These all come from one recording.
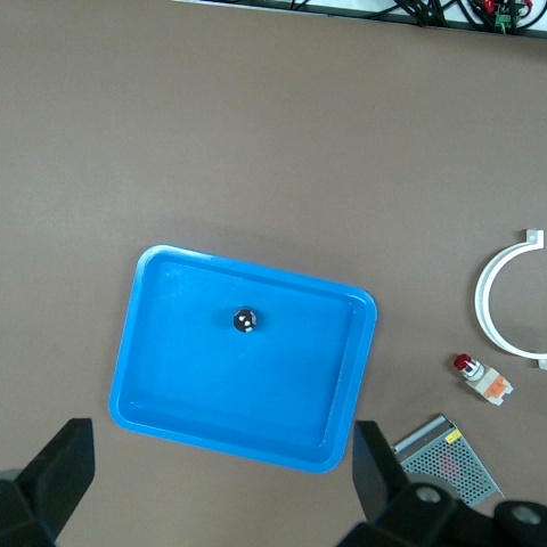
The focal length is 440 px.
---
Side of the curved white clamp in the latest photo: right.
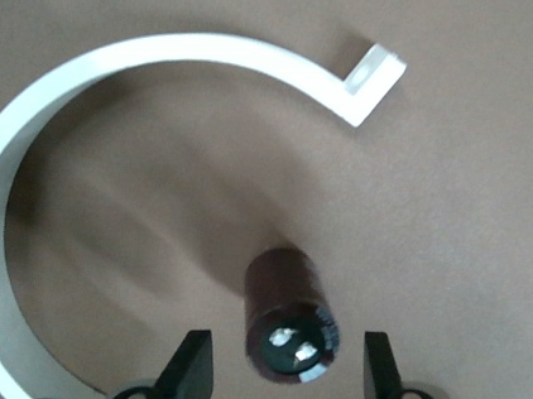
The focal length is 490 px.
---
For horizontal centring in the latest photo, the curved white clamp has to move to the right.
